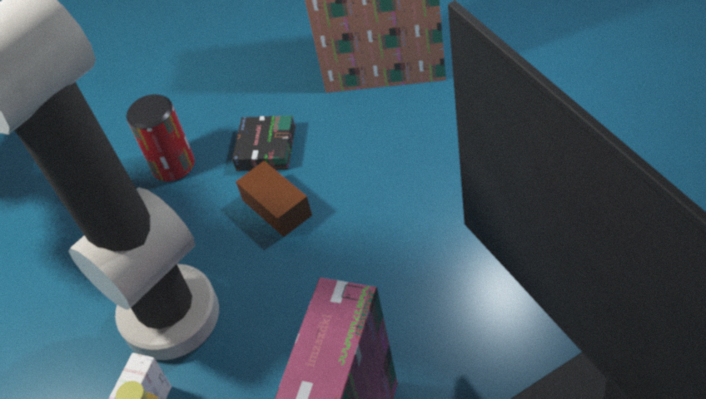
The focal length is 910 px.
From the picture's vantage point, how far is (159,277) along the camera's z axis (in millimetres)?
1062

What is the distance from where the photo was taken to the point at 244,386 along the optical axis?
111.5 centimetres

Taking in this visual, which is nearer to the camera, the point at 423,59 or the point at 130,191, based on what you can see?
the point at 130,191

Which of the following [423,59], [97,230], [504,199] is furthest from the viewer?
[423,59]

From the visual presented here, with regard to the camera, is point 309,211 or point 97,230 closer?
point 97,230

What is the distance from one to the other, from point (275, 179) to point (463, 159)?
385 millimetres

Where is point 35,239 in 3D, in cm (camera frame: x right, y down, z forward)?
(-45.5, 5.8, 131.1)

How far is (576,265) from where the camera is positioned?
2.730ft

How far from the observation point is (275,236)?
1.254m

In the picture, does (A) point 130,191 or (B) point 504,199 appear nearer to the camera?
(B) point 504,199

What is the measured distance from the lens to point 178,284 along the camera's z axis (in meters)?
1.116

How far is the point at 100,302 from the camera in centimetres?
122.6

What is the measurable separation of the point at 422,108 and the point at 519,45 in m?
0.196

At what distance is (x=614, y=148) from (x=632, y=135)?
0.639 m

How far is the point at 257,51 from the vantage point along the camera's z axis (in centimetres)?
150.1

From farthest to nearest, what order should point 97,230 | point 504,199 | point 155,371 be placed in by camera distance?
point 155,371
point 97,230
point 504,199

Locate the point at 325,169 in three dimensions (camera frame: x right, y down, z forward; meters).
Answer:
(-0.039, -0.044, 1.319)

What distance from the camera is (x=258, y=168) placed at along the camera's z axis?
1280 millimetres

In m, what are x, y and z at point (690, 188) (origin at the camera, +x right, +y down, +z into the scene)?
(0.446, -0.015, 1.208)

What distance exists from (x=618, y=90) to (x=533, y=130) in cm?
61.7

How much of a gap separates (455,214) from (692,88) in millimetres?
403

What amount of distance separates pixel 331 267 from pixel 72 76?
463 millimetres

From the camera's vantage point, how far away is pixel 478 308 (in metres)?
1.138
